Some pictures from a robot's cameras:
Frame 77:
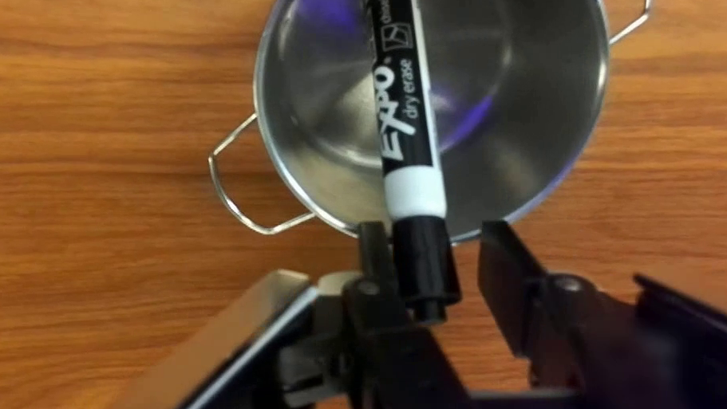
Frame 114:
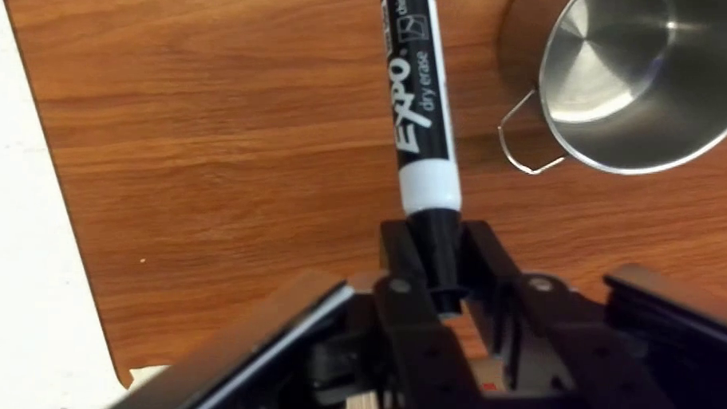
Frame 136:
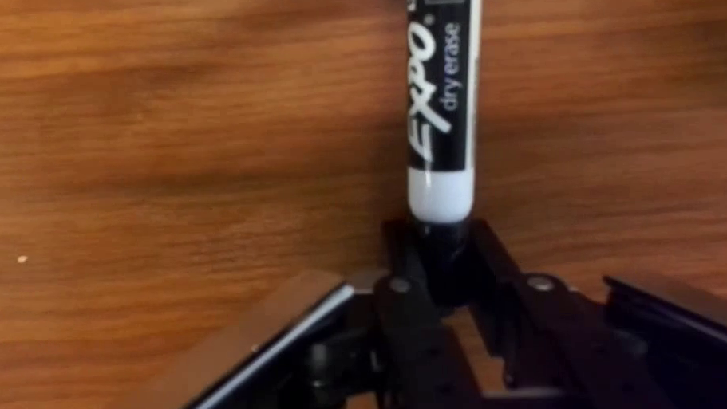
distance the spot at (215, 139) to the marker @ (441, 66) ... 2.6 in
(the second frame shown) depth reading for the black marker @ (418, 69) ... 6.4 in
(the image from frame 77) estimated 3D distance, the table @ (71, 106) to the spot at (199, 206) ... 2.3 in
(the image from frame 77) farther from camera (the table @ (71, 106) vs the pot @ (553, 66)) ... the table
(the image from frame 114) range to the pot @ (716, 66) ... 10.4 in
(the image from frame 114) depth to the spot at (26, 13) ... 10.7 in
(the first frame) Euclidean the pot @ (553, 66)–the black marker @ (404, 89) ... 1.8 in
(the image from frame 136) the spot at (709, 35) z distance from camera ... 5.9 in
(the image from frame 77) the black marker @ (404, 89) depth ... 6.3 in
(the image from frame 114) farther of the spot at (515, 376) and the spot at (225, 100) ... the spot at (225, 100)
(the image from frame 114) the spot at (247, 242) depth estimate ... 12.9 in
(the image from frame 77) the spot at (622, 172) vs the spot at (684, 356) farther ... the spot at (622, 172)
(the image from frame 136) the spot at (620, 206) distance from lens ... 6.4 in
